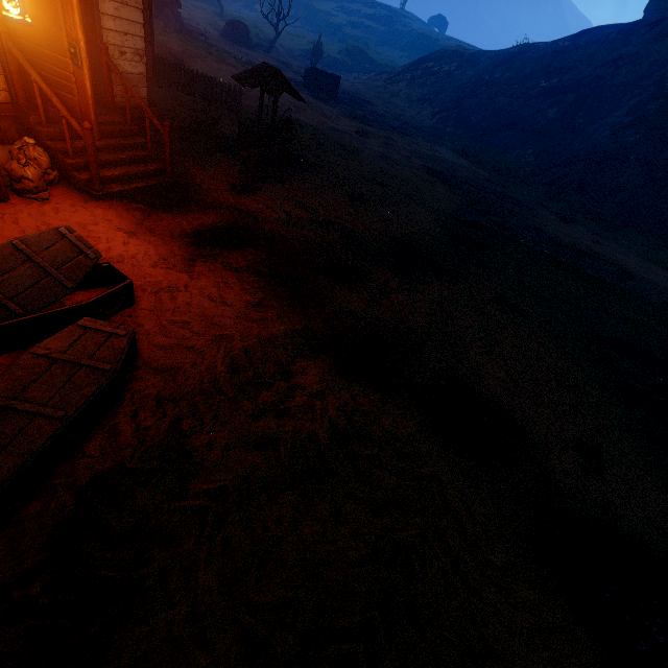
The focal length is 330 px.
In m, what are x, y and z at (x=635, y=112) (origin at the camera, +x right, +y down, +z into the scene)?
(21.10, -15.54, 23.41)

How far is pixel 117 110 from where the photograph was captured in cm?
682

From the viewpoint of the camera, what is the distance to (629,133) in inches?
870

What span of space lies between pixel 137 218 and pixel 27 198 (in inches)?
60.0

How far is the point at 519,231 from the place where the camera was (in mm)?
12266

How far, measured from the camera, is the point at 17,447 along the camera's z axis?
2285mm

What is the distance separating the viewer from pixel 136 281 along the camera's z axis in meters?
4.53

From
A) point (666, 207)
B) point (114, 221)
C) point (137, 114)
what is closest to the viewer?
point (114, 221)

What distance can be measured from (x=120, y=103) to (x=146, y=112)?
1.20 m

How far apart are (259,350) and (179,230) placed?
317cm

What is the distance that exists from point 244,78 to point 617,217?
2081 cm

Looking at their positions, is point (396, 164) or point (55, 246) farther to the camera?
point (396, 164)

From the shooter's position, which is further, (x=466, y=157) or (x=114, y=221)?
(x=466, y=157)

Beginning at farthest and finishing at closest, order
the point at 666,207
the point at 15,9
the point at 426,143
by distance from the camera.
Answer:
the point at 426,143 → the point at 666,207 → the point at 15,9

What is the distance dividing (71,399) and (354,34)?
8431 centimetres

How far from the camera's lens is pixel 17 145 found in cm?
529

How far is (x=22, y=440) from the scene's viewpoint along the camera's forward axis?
2.32 m

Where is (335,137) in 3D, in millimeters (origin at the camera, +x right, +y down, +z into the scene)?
(79, -9885, 16781)

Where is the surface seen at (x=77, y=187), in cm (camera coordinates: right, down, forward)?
(-452, -259, 589)

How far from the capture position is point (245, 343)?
13.7ft

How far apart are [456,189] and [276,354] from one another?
14.2 meters

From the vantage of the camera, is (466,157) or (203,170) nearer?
(203,170)

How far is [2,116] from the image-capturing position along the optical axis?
5.58 meters
